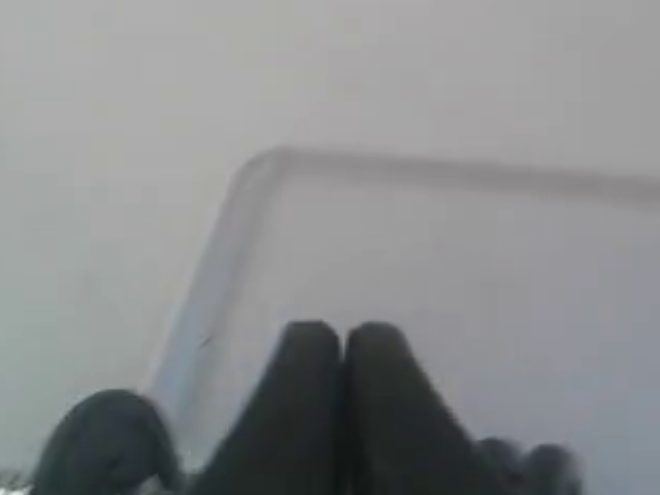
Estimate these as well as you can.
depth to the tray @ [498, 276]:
21.1 in
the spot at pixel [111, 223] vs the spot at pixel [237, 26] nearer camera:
the spot at pixel [111, 223]
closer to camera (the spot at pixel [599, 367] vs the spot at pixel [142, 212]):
the spot at pixel [599, 367]
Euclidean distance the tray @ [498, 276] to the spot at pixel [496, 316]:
0.9 in
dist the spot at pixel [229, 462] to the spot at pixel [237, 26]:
24.0 in
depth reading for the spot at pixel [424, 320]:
20.6 in
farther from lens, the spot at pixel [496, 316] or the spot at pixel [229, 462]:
the spot at pixel [496, 316]
